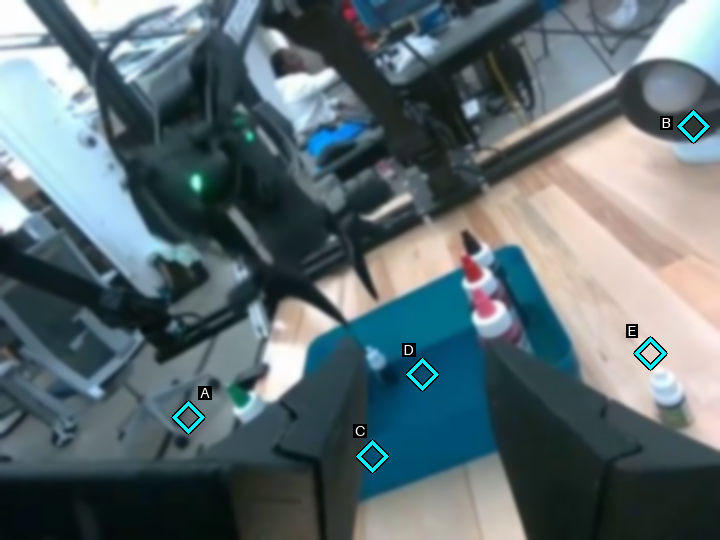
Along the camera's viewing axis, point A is 2673 millimetres out.
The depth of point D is 510 millimetres.
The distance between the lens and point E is 377 millimetres.
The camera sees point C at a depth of 380 millimetres.
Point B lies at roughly 494 millimetres from the camera.
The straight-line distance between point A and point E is 2680 millimetres.
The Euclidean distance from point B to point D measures 388 millimetres.
